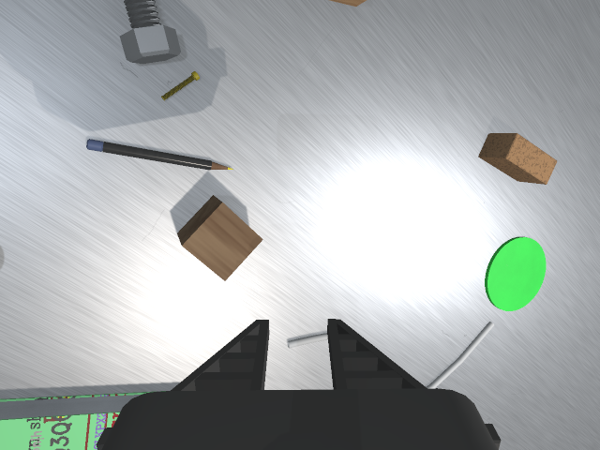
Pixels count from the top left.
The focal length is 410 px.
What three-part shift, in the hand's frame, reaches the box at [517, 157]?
20.4 cm right / 0.9 cm up / 24.4 cm forward.
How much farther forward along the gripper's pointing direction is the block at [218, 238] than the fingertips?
Around 13.4 cm.
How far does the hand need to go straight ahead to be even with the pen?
Around 16.2 cm.
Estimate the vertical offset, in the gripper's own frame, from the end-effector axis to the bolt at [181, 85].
7.6 cm up.
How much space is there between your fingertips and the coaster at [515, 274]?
Around 38.0 cm.
